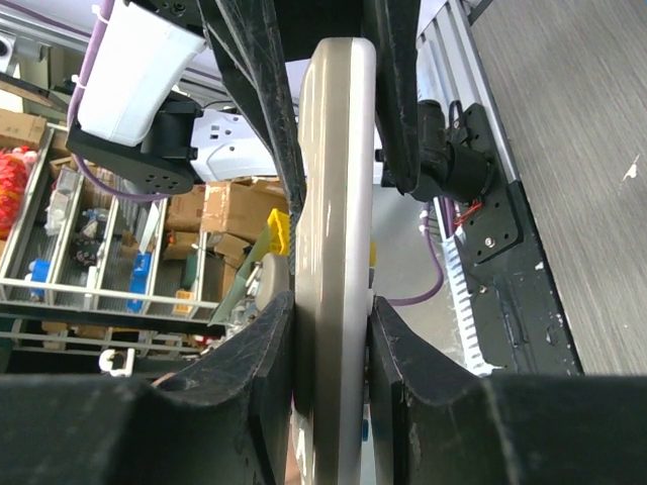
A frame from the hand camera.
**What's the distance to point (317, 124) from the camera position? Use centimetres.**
11.4 cm.

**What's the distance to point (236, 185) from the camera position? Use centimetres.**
253.0 cm.

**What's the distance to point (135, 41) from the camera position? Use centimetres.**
29.6 cm.

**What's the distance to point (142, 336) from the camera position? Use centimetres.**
302.6 cm.

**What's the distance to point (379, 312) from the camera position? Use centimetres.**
11.3 cm.

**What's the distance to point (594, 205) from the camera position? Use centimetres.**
38.0 cm.

